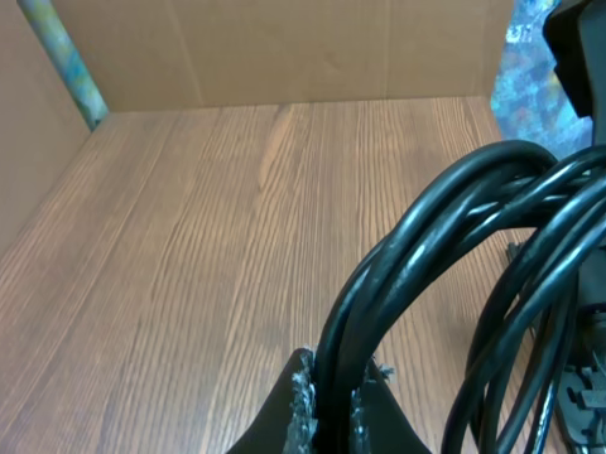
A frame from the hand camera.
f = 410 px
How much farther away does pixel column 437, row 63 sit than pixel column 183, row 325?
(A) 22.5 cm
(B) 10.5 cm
(A) 22.5 cm
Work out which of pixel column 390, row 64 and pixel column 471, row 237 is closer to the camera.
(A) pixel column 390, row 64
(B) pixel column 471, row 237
(B) pixel column 471, row 237
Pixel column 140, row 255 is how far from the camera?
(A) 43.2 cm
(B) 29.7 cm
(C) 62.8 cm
(C) 62.8 cm
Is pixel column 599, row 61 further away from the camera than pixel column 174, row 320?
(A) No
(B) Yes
(A) No
